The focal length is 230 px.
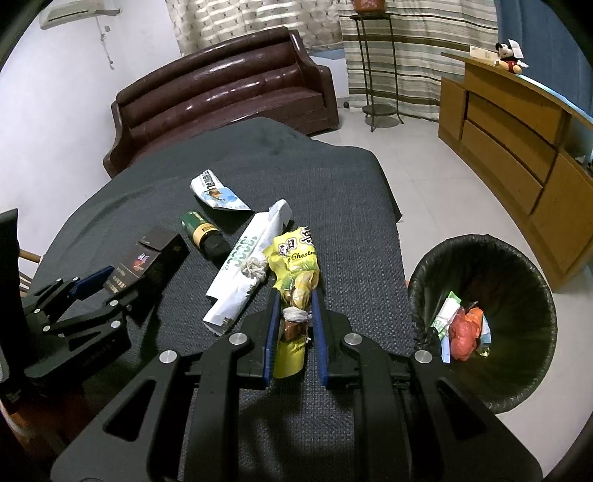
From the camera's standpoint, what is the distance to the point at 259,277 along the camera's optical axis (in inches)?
6.07

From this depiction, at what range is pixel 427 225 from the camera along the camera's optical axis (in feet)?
2.847

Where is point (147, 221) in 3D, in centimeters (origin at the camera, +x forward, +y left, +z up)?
(25.3, 19.8, 2.4)

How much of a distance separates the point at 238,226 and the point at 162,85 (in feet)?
6.936

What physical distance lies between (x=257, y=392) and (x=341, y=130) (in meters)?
1.798

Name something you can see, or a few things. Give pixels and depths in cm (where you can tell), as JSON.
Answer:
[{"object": "black-lined trash bin", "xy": [519, 297]}, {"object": "wooden cabinet", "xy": [519, 141]}, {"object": "yellow chestnut snack bag", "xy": [297, 260], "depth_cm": 12.7}, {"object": "crumpled white-blue wrapper", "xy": [217, 195], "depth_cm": 21.1}, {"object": "green bottle", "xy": [204, 234], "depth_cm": 17.4}, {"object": "pack", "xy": [156, 260], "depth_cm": 16.5}]

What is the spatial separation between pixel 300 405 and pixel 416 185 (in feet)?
3.892

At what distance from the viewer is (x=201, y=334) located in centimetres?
13.8

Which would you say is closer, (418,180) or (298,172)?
(298,172)

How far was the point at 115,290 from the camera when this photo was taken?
0.485 ft

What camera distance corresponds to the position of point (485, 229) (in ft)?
2.523

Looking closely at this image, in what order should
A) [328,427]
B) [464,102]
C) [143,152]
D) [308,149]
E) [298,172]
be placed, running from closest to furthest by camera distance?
[328,427] → [298,172] → [308,149] → [464,102] → [143,152]

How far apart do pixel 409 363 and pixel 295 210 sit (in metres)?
0.159

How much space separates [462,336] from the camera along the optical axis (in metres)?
0.246

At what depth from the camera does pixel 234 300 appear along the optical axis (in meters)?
0.143

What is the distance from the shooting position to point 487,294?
0.882 feet

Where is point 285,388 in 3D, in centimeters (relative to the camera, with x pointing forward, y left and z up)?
(10.5, 0.7, -8.0)

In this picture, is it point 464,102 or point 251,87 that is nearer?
point 464,102
